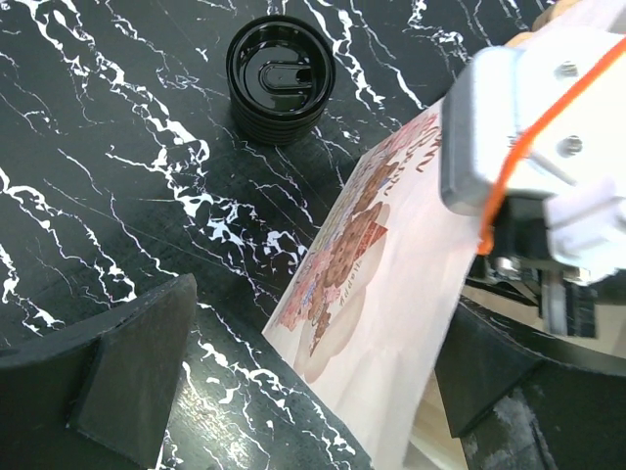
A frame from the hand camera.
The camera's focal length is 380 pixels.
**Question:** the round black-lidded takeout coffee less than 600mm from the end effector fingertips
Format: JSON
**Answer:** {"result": true}

